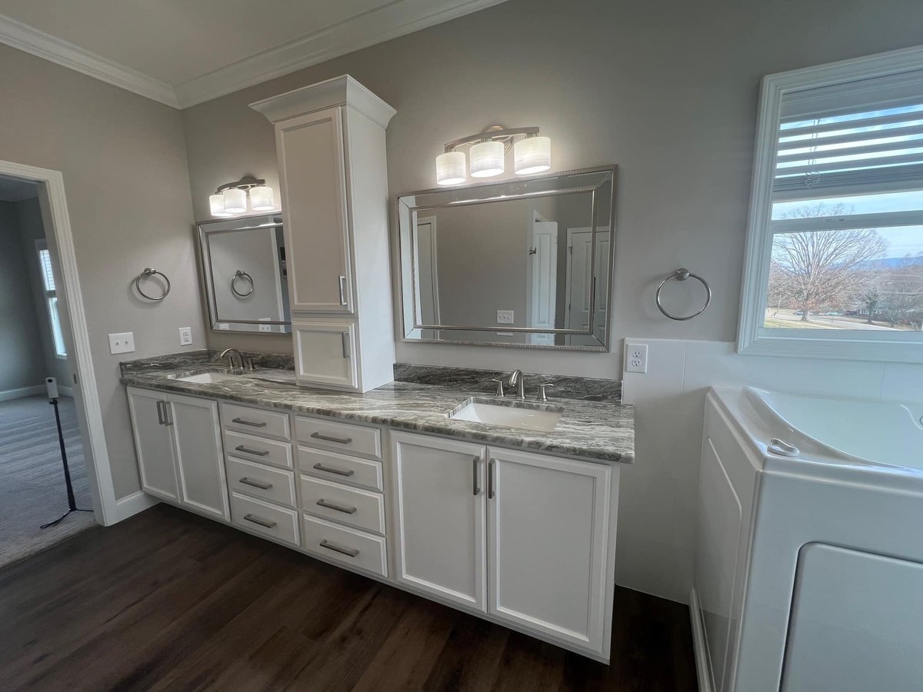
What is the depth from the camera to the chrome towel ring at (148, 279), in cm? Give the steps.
Edge pixels: (132, 285), (171, 285)
Real size across the view ≈ 25.7 cm
Size in the image = 171 − 132 = 39 px
Focal length ≈ 370 px
Distance = focal length × real size ÷ size in the image = 370 × 25.7 ÷ 39 = 243.8 cm
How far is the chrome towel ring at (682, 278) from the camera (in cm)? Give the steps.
Edge pixels: (654, 295), (712, 295)
Real size across the view ≈ 23.5 cm
Size in the image = 712 − 654 = 58 px
Distance = focal length × real size ÷ size in the image = 370 × 23.5 ÷ 58 = 149.9 cm
